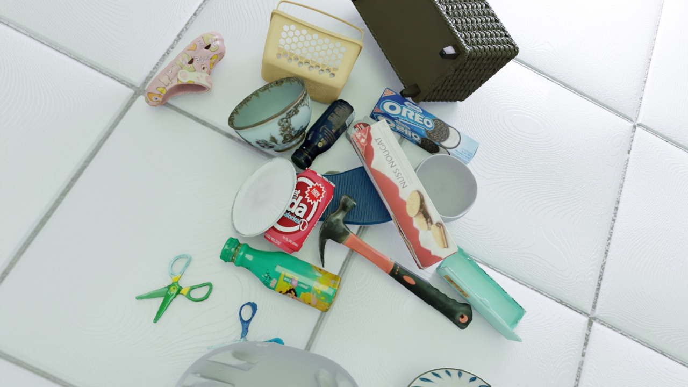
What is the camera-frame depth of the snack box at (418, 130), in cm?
102.0
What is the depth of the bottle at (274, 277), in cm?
85.9
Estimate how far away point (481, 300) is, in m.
0.881
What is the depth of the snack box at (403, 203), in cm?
88.4
